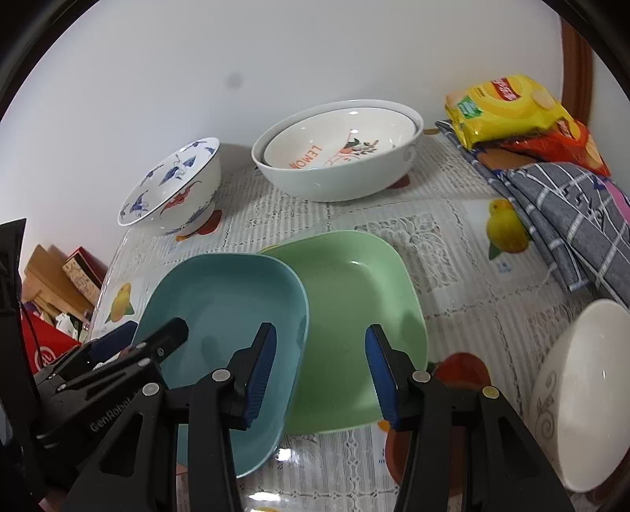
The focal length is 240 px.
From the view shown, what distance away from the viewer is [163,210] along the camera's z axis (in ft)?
0.73

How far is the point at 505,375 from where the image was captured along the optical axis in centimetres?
12.2

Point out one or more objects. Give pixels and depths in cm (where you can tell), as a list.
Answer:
- green plate [354,295]: 18.9 cm
- folded grey checked cloth [571,217]
- teal plate [225,315]: 16.1 cm

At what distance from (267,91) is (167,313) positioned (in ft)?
1.04

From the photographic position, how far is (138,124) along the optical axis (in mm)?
270

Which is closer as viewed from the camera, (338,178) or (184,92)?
(338,178)

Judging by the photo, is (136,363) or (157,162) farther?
(157,162)

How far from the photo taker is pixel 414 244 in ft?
0.66

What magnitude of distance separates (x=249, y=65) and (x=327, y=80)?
0.377 ft

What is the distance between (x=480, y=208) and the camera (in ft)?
0.66

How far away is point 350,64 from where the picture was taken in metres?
0.25

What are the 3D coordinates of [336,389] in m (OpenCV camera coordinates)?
(0.011, 0.082, 0.151)

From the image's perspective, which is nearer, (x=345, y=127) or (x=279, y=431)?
(x=279, y=431)

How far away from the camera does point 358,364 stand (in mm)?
159

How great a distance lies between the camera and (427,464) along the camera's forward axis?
0.127 ft

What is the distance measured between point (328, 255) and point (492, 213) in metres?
0.17

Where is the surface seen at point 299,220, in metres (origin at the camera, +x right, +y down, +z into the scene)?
(-0.022, -0.052, 0.257)

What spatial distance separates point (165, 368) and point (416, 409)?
17.6 cm
